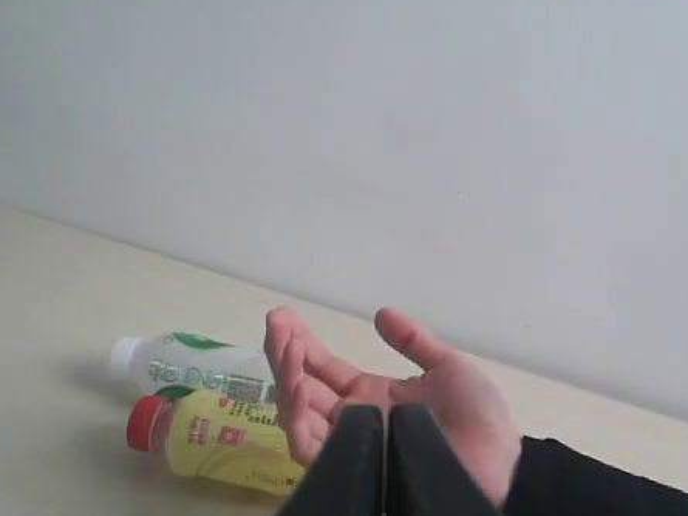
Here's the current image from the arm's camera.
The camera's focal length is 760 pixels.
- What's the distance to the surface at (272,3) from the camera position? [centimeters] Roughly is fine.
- approximately 76 centimeters
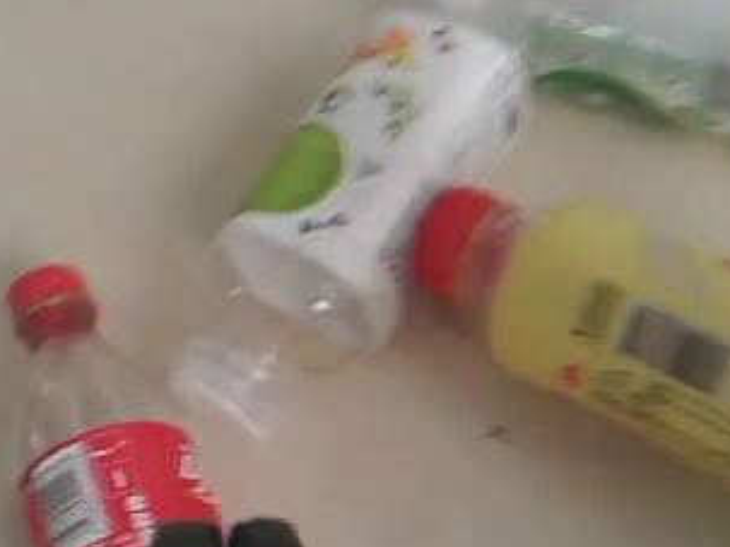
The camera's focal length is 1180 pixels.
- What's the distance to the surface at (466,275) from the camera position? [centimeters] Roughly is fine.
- approximately 40 centimeters
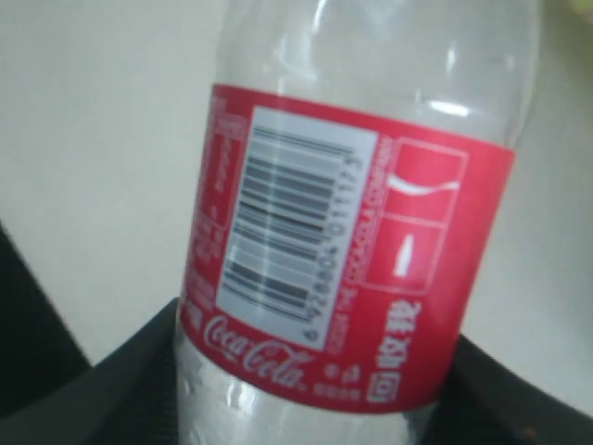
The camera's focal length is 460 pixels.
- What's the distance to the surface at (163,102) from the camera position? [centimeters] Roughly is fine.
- approximately 28 centimeters
